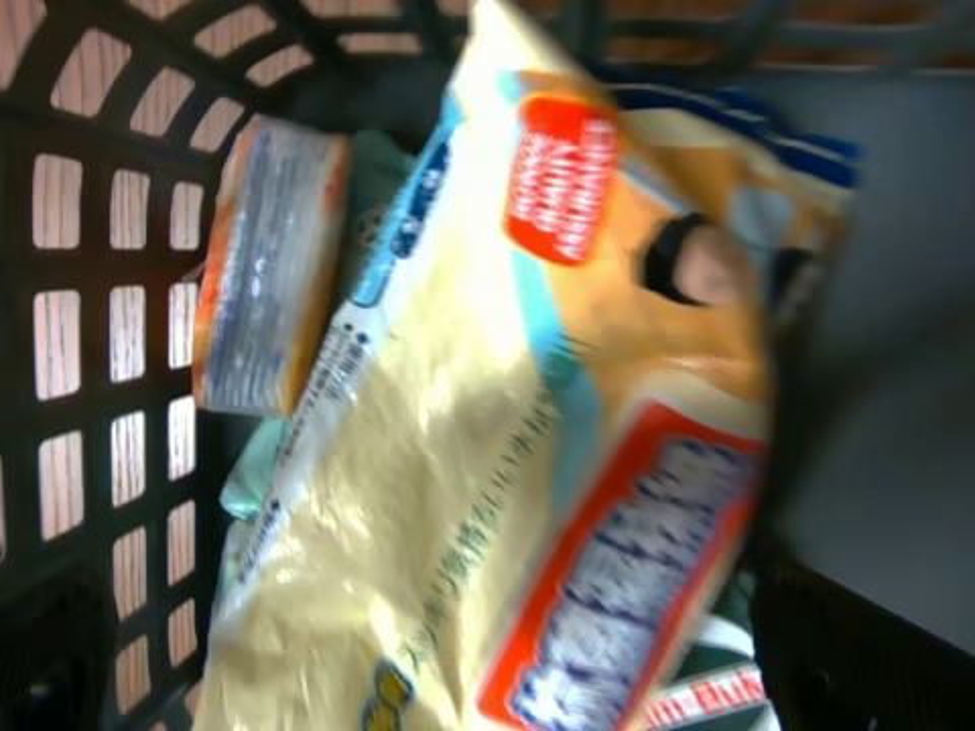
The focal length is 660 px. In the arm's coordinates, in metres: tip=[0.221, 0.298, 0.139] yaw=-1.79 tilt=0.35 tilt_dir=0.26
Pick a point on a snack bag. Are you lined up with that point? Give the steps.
Snack bag: at (500, 524)
Spot straight below the gripper: (468, 469)
Error right in the image: about 0.009 m
Error up in the image: about -0.012 m
Image right, in the arm's axes = (cos(yaw), sin(yaw)) = (cos(-1.79), sin(-1.79)) = (-0.217, -0.976)
Image up, in the arm's axes = (-sin(yaw), cos(yaw)) = (0.976, -0.217)
Move = error right * image right + error up * image up = 0.009 * (-0.217, -0.976) + (-0.012) * (0.976, -0.217) = (-0.014, -0.006) m
New position = tip + move = (0.221, 0.298) + (-0.014, -0.006) = (0.207, 0.292) m
Length of the move = sqrt((-0.014)^2 + (-0.006)^2) = 0.015 m
Lined up (within 0.02 m)? 0.015 < 0.02, so yes
